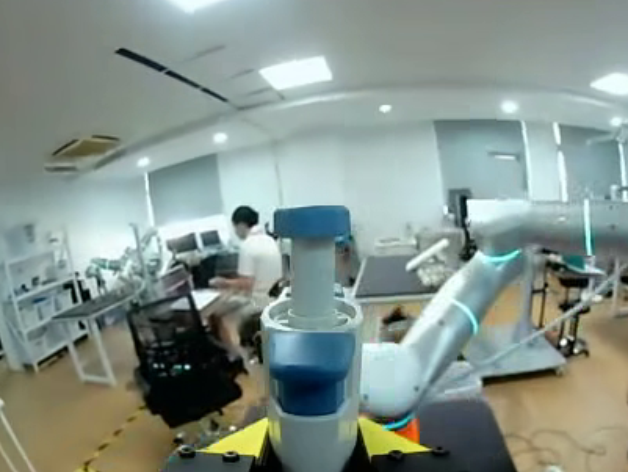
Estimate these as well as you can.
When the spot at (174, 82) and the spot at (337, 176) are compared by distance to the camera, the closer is the spot at (174, 82).
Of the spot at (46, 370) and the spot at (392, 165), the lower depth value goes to the spot at (46, 370).
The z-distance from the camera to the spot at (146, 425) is 1.9 meters.
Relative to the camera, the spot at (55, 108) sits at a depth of 2.1 meters.
